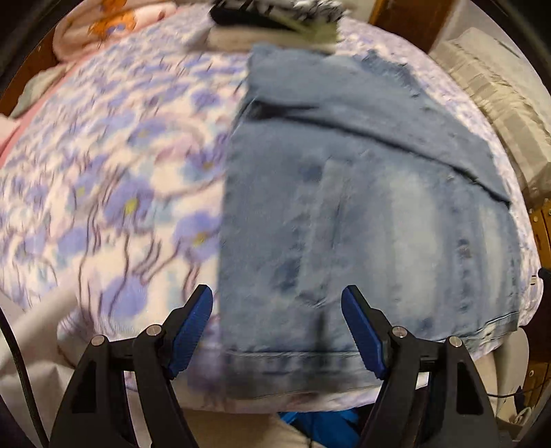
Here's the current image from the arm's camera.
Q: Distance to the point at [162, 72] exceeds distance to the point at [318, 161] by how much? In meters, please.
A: The depth of the point at [162, 72] minus the depth of the point at [318, 161] comes out to 0.07 m.
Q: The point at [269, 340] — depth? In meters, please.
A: The distance between the lens and the point at [269, 340] is 0.13 m.
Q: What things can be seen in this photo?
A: A folded pair of trousers, a bed with a patterned cover, two gripper fingers and some fabric items around the edges are in view.
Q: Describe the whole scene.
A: A garment lies folded on a bed with a flower-patterned cover, with patches of light falling across it. Two gripper fingers reach in from the bottom of the view. More fabric items sit around the far end and sides of the bed.
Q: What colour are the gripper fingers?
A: Black or dark grey
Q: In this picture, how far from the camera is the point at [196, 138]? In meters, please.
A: The camera is separated from the point at [196, 138] by 0.19 m.
